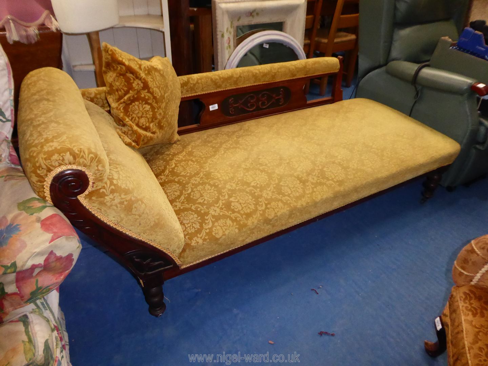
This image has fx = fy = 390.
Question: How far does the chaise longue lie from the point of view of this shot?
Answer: 1.54 metres.

